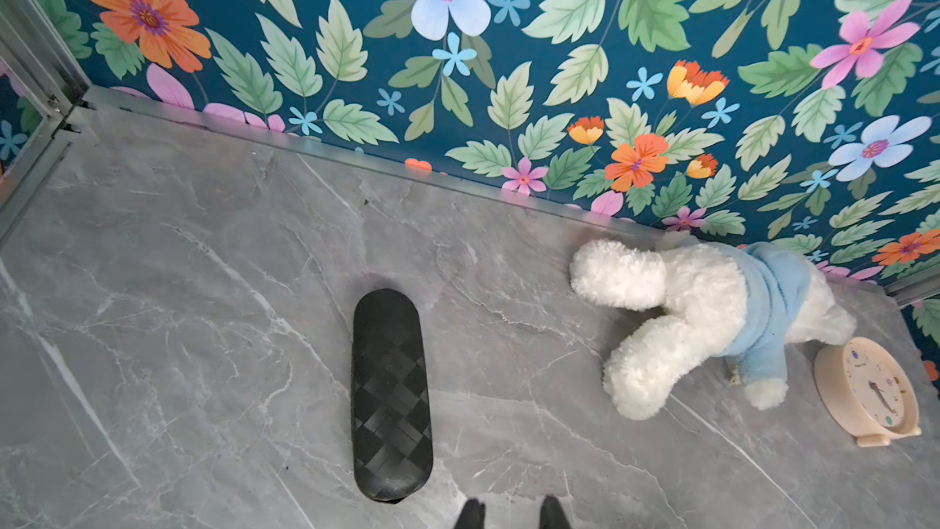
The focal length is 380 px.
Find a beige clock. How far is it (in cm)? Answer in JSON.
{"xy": [868, 394], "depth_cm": 48.9}
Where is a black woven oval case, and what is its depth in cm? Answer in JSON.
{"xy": [391, 399], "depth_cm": 29.9}
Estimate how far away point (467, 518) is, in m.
0.085
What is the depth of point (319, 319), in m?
0.345
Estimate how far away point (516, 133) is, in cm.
41.5
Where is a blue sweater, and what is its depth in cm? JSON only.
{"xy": [774, 267], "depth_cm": 39.7}
